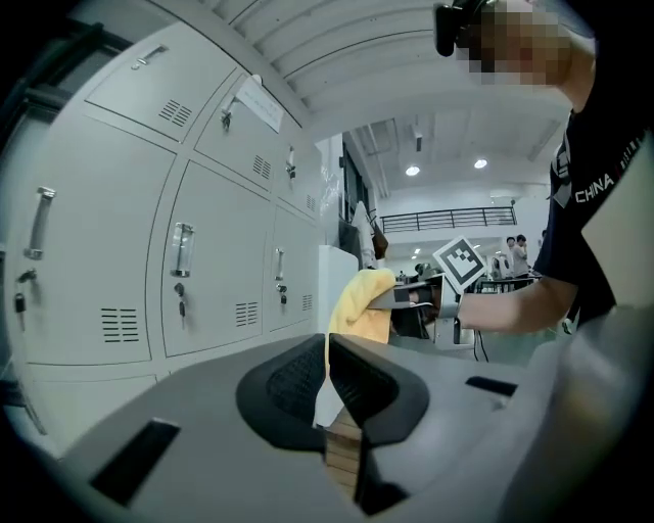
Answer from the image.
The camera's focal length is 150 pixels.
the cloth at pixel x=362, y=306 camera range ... 8.6 in
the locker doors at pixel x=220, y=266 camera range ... 12.9 in
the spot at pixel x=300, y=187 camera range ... 24.7 in
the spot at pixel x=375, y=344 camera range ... 3.3 in
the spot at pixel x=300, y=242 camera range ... 24.5 in
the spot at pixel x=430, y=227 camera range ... 191.9 in
